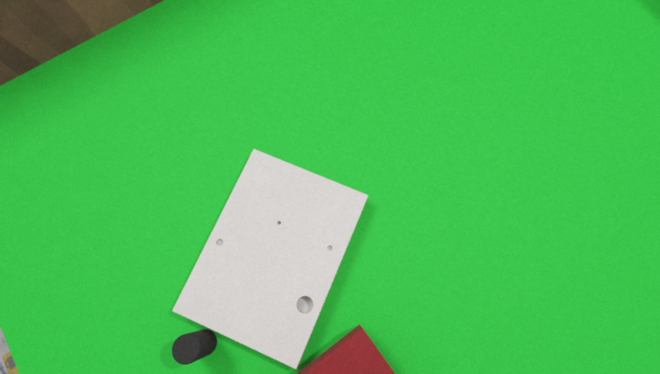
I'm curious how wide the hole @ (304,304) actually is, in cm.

2

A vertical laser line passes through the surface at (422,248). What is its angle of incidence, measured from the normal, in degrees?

0

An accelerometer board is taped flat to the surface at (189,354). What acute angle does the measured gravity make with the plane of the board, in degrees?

90

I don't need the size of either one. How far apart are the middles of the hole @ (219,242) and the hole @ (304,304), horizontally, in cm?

13

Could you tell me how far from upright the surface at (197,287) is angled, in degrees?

90

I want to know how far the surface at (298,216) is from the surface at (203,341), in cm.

17

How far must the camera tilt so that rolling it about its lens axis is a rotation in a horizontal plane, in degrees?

15

